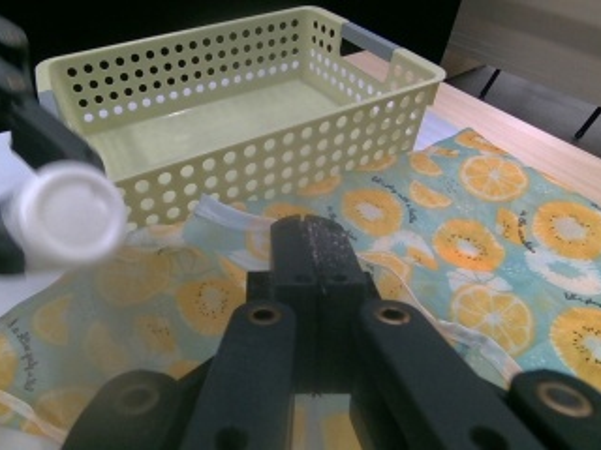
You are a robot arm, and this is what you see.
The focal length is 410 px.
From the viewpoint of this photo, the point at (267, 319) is 7.2 cm away.
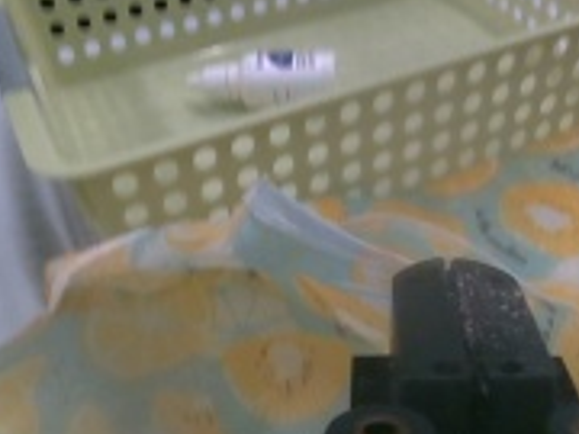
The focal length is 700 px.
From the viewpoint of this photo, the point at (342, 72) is 43.4 cm away.
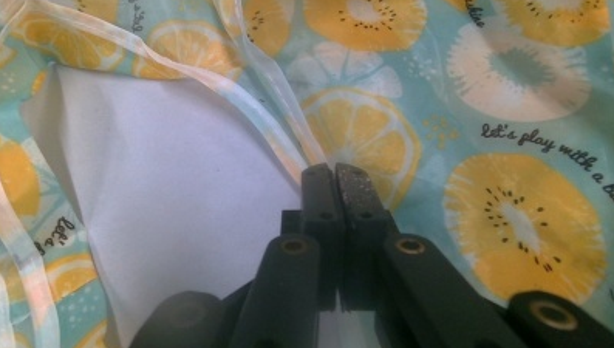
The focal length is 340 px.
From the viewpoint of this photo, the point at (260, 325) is 4.9 cm away.
